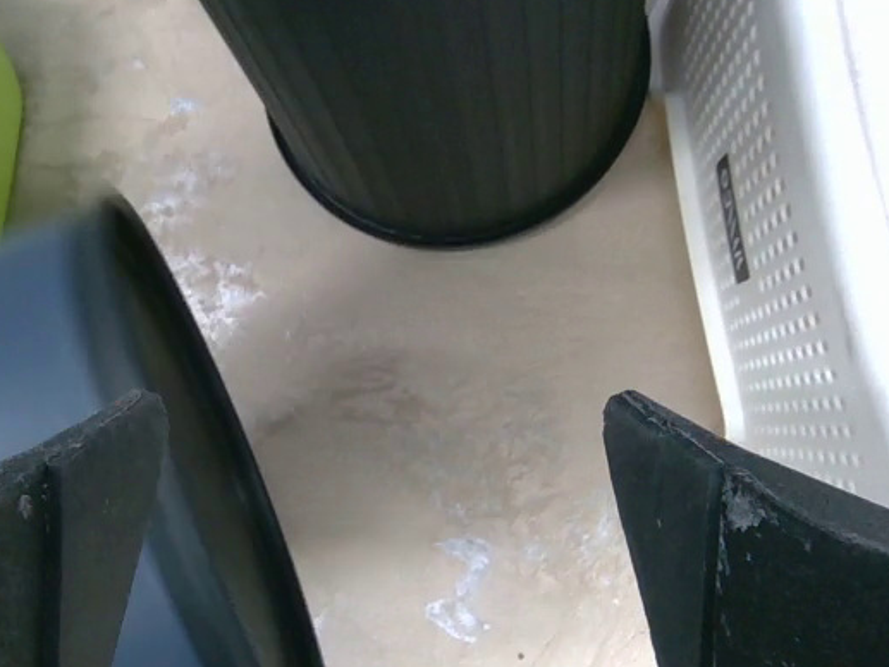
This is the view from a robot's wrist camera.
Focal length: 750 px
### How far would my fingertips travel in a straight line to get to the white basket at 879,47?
21.1 centimetres.

